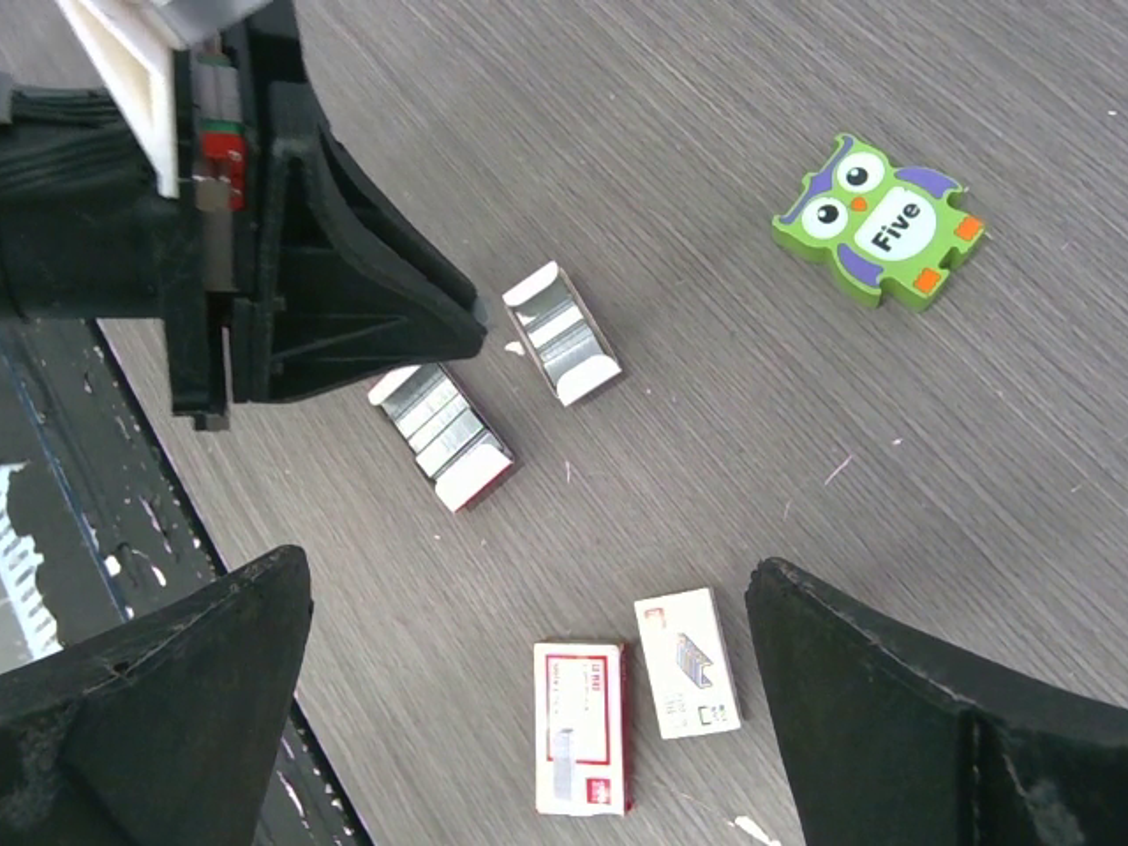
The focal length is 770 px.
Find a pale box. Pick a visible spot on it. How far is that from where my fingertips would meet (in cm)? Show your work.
Where the fingertips would meet: at (515, 524), depth ~ 14.9 cm
Pale box: at (682, 651), depth ~ 30.6 cm
Ahead = object depth - fingertip depth = 30.6 - 14.9 = 15.7 cm
Right of the fingertips ~ 6.4 cm
Down from the fingertips ~ 7.0 cm
Straight-line distance = sqrt(ahead**2 + right**2 + down**2) = sqrt(15.7**2 + 6.4**2 + 7.0**2) = 18.3 cm
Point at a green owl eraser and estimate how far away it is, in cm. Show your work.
Location: (875, 221)
Opposite edges: (813, 172), (949, 272)
Size in pixels = sqrt((949 - 813)**2 + (272 - 172)**2) = 169 px
True size ~ 6.7 cm
Distance from the camera = focal length * true size / size in pixels = 770 * 6.7 / 169 = 30.5 cm
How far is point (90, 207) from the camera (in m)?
0.171
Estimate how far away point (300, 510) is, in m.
0.388
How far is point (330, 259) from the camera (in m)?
0.201
